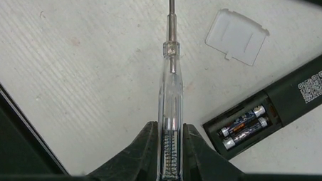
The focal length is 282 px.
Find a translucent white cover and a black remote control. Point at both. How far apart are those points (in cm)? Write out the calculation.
Translucent white cover: at (236, 36), depth ≈ 24.4 cm
Black remote control: at (305, 91), depth ≈ 24.3 cm
Gap in the image plane ≈ 7.6 cm
Depth gap = 24.4 - 24.3 = 0.1 cm
Straight-line distance = √(gap in the image plane² + depth gap²) = √(7.6² + 0.1²) = 7.6 cm
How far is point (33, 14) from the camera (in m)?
0.22
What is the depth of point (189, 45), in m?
0.24
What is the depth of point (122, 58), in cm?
23.4
